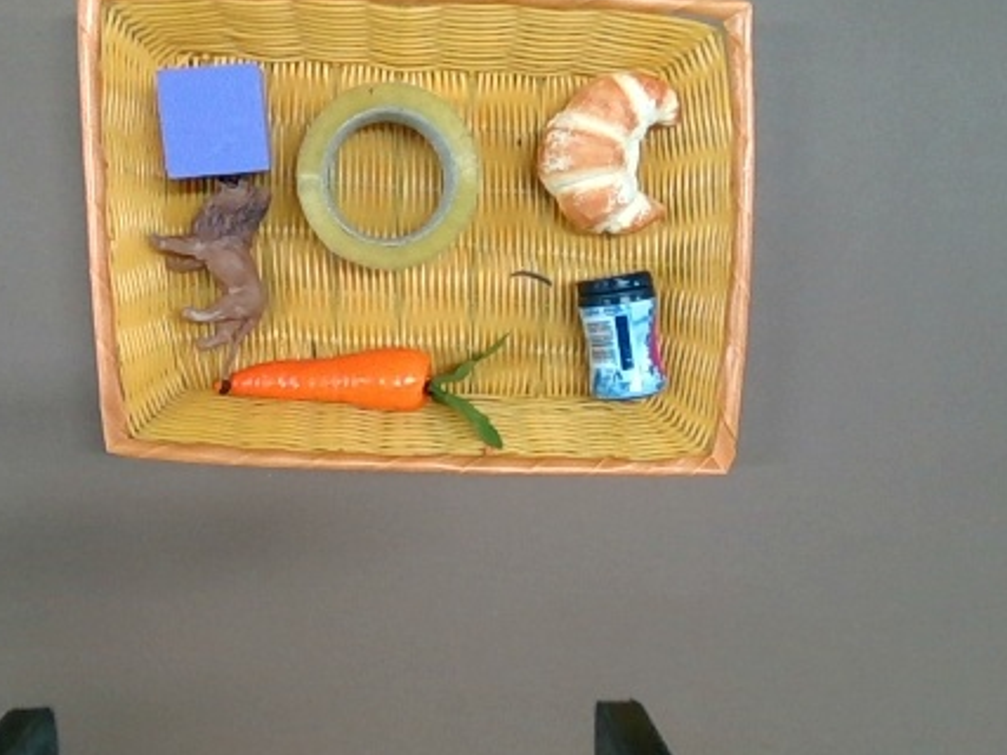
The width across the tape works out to 11.0cm.
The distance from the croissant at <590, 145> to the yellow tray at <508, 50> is 8.1cm.
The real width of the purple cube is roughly 6.0cm.
